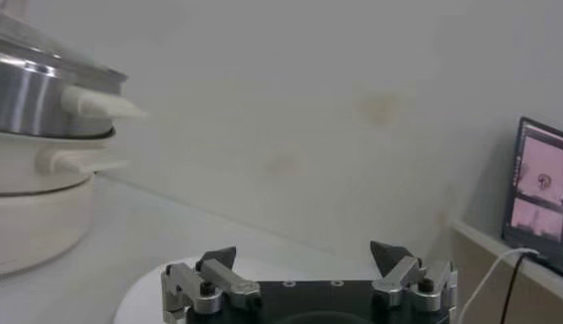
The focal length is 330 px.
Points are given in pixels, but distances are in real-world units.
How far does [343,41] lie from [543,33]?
1.347 ft

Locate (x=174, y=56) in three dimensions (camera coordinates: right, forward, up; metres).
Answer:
(-0.212, 0.668, 0.207)

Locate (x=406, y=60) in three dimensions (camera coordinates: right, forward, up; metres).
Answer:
(0.251, 0.663, 0.202)

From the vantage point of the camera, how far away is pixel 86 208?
1.340 ft

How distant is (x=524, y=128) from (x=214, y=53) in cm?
63.5

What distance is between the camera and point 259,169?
68.7 cm

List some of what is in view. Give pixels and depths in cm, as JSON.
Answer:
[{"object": "steamer", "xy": [16, 94], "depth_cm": 27.6}]

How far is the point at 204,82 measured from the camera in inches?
26.21

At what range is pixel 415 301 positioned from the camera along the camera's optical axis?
147 millimetres

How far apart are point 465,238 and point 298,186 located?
13.91 inches

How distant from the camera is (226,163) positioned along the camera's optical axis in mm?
684

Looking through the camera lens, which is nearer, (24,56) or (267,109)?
(24,56)

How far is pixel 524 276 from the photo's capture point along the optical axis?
0.472 meters

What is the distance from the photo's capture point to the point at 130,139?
673 millimetres

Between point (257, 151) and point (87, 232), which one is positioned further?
point (257, 151)

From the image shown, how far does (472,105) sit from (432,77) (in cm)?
10.3

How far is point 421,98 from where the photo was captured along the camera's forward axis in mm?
674

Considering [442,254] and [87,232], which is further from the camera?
[442,254]
